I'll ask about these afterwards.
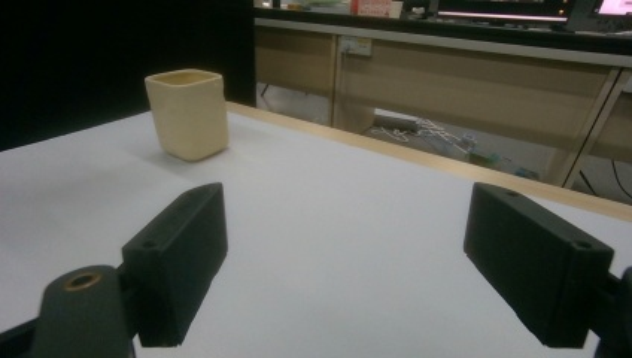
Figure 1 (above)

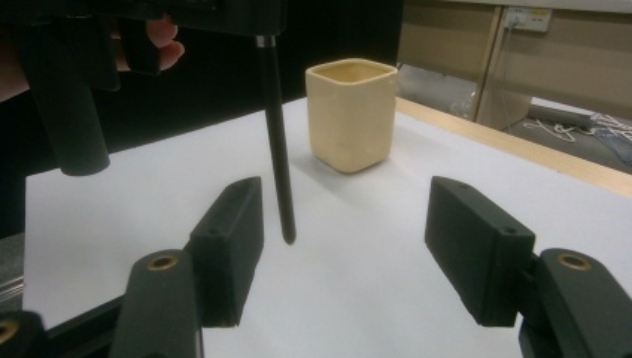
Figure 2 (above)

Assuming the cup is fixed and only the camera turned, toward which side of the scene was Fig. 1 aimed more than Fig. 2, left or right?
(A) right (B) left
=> A
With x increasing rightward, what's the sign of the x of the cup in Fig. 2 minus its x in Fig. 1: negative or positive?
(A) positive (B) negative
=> A
